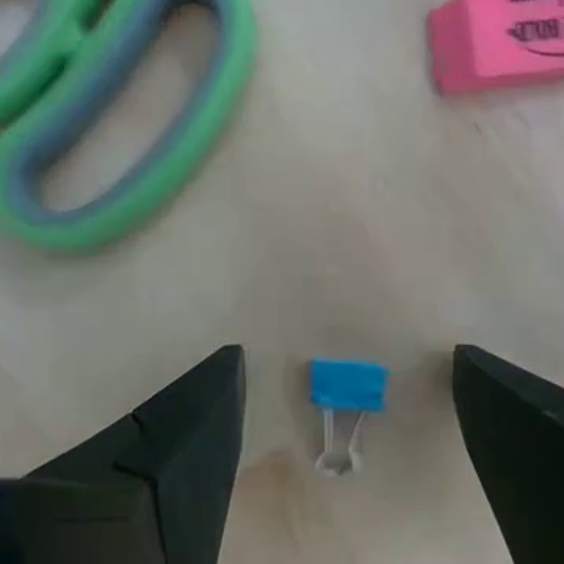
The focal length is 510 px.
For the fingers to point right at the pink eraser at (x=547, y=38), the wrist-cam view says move up.
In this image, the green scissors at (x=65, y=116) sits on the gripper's left.
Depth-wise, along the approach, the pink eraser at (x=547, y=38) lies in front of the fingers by 2.5 cm.
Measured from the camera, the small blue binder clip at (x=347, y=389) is 10.4 cm away.
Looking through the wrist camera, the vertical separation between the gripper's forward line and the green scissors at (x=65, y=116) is 5.0 cm up.
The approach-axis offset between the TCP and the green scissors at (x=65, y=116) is 1.7 cm.
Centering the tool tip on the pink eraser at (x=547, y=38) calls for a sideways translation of 4.0 cm to the right.
